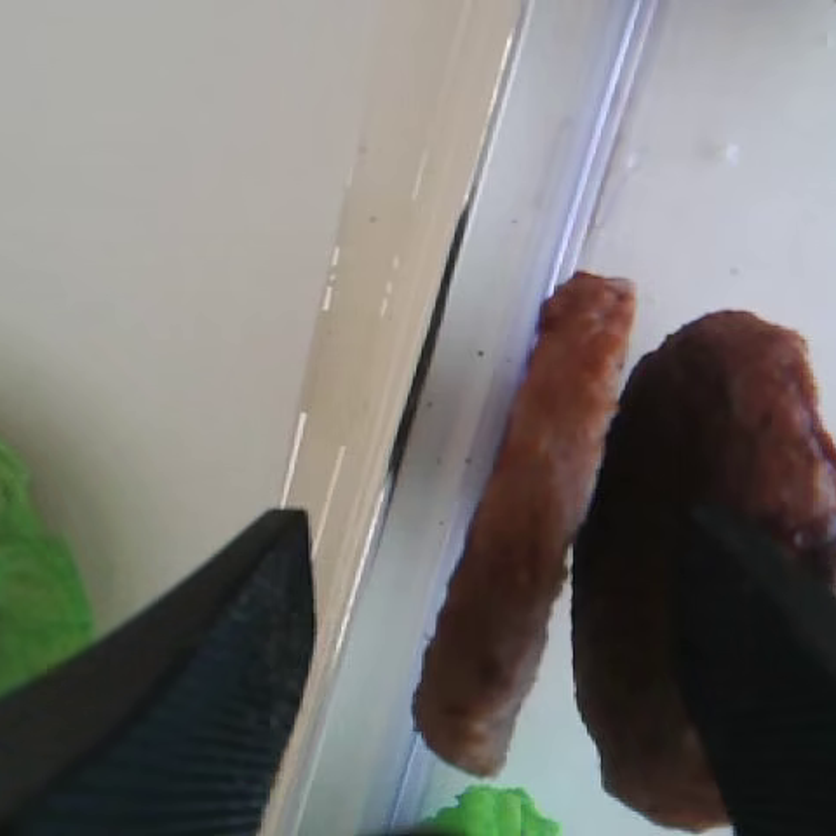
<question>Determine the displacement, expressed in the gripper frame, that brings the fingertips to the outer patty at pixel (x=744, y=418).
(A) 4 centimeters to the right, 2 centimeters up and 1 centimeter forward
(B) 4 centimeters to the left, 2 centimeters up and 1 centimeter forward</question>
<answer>(A)</answer>
